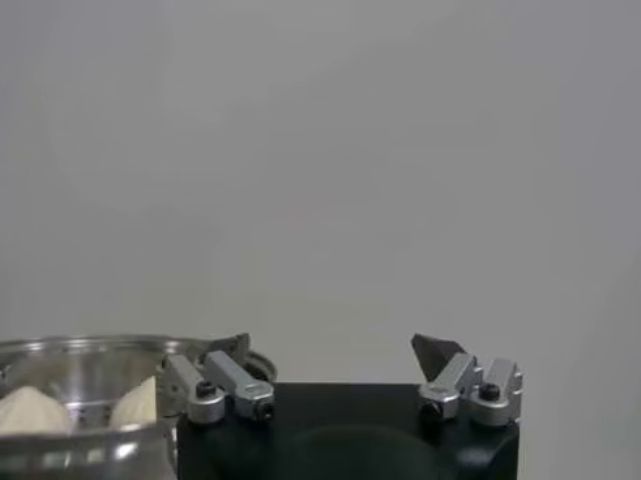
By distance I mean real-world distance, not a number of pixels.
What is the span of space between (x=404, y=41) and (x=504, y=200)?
0.246 meters

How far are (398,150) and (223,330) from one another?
14.07 inches

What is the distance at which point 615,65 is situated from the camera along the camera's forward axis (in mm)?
488

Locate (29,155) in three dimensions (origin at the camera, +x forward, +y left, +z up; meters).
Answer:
(0.790, 0.541, 0.156)

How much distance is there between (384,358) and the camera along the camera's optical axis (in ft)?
1.827

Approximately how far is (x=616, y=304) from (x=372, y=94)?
381mm

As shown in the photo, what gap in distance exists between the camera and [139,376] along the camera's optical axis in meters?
0.462

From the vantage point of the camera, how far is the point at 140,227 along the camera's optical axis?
699mm

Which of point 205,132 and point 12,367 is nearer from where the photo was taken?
point 12,367

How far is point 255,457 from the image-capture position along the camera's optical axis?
0.129 metres

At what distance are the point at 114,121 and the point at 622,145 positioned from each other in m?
0.733

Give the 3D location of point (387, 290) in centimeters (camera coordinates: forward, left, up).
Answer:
(56.2, -8.6, -6.5)

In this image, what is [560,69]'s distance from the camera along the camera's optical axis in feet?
1.665

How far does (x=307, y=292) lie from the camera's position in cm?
59.8

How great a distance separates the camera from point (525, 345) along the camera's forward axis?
501 mm

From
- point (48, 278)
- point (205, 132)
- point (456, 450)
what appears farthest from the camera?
point (48, 278)

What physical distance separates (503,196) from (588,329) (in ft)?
0.571

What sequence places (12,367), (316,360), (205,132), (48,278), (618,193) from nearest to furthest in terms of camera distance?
(12,367) → (618,193) → (316,360) → (205,132) → (48,278)

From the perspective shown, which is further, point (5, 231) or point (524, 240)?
point (5, 231)

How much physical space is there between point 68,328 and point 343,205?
20.86 inches

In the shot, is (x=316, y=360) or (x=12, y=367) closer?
(x=12, y=367)

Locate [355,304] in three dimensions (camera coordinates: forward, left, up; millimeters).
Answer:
(575, -46, -86)

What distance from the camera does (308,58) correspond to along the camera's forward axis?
24.24 inches
